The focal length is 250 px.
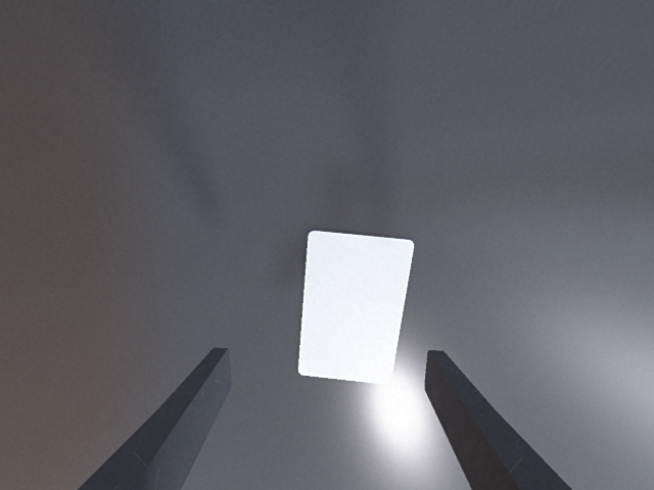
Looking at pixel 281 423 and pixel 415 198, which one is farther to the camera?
pixel 281 423

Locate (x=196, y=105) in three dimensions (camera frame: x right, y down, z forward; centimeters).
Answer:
(-6.1, -6.6, 12.0)

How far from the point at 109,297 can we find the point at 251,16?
16.2 centimetres

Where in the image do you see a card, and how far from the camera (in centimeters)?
(353,305), 13.8 centimeters

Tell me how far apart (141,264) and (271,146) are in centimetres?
9.6

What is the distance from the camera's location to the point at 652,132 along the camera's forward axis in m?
0.113

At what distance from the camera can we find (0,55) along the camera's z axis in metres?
0.119

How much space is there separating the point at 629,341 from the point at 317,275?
0.559 feet

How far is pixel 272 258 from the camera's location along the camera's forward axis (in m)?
0.135

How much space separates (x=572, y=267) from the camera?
5.06 inches

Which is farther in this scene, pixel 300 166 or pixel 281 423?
pixel 281 423

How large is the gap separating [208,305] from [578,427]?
226mm

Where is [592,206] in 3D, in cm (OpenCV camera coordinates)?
(12.7, -1.8, 12.2)

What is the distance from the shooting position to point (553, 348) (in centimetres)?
13.9

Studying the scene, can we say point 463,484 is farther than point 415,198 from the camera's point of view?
Yes

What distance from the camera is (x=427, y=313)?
5.42 inches

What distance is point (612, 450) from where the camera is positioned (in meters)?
0.151

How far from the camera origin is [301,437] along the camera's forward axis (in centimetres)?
16.0
